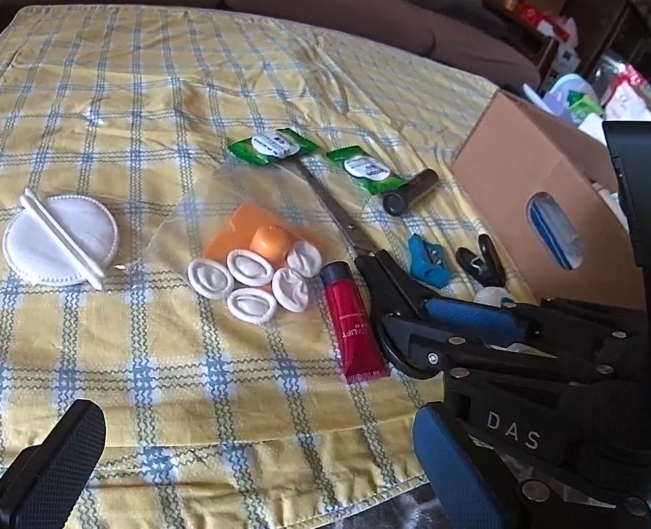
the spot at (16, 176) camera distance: 18 centimetres
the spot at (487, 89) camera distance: 65 centimetres
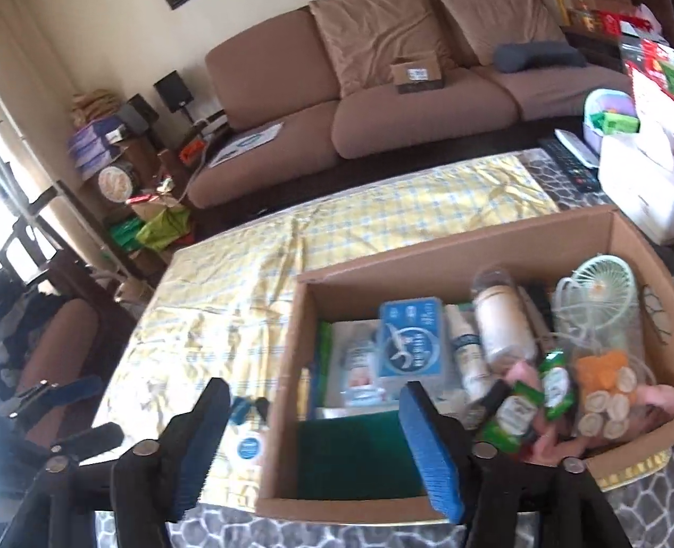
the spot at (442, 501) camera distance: 7 centimetres
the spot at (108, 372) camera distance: 83 centimetres
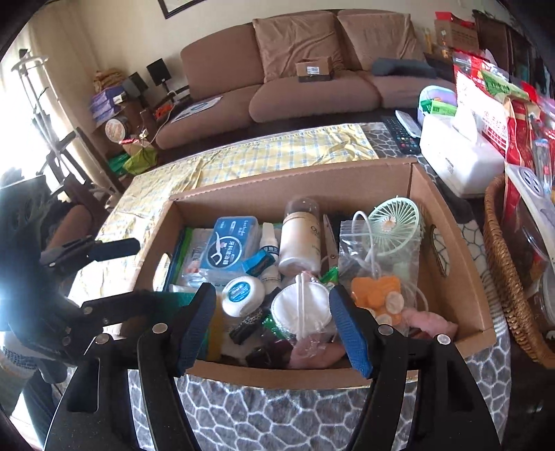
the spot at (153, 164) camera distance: 128 centimetres
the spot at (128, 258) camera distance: 38 centimetres
